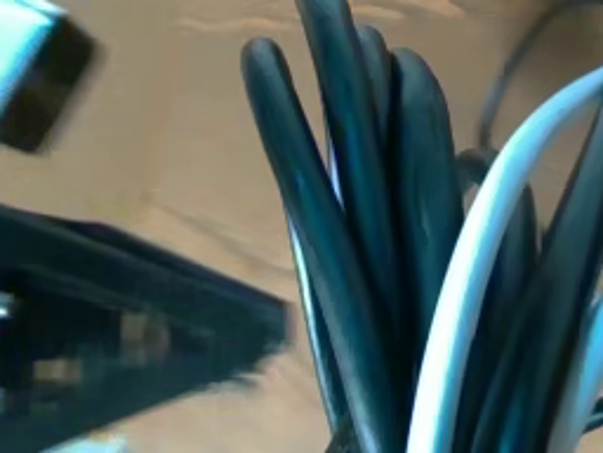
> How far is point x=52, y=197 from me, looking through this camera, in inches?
34.2 inches
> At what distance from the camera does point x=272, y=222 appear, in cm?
62.7 centimetres
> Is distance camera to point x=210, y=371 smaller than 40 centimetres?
yes
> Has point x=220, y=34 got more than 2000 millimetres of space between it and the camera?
no
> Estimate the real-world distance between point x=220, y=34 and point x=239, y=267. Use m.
0.237 metres
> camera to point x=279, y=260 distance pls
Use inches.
24.0 inches
